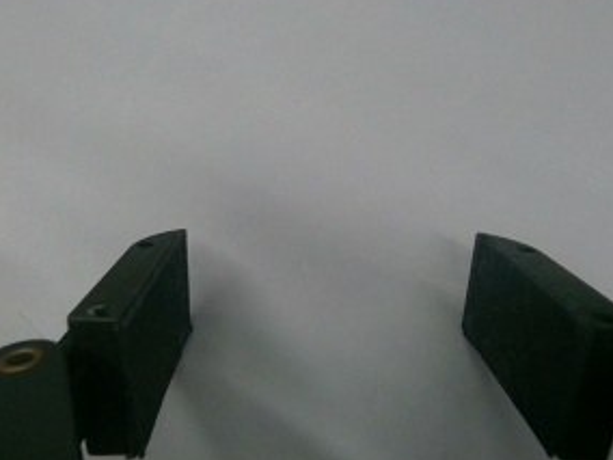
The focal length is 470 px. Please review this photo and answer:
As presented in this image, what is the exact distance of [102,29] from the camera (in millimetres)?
155

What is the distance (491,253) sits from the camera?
0.278 feet

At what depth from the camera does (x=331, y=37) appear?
15.7cm

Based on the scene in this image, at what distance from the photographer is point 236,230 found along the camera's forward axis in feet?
0.384

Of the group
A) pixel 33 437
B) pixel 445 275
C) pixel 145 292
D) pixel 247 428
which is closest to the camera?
pixel 33 437

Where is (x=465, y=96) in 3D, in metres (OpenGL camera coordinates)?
(0.048, 0.041, -0.146)

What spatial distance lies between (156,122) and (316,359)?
0.269ft

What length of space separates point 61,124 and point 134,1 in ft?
0.198

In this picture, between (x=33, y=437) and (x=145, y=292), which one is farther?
(x=145, y=292)

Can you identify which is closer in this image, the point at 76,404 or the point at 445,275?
the point at 76,404

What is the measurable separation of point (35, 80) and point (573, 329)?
6.08 inches

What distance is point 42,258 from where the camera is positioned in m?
0.110

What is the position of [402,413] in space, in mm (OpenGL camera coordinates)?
(19, -37, -96)

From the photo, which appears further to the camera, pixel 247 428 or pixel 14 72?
pixel 14 72

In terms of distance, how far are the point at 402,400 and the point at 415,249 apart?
0.036 metres

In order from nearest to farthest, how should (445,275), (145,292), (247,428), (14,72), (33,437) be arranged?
1. (33,437)
2. (145,292)
3. (247,428)
4. (445,275)
5. (14,72)

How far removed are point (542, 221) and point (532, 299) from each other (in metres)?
0.057

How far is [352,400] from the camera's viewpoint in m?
0.097

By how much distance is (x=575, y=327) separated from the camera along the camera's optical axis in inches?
2.53

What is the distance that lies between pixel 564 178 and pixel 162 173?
109 mm

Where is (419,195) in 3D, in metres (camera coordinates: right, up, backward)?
(0.030, 0.009, -0.125)

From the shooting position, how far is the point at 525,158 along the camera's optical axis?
13.3 cm

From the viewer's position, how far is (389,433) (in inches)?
3.71
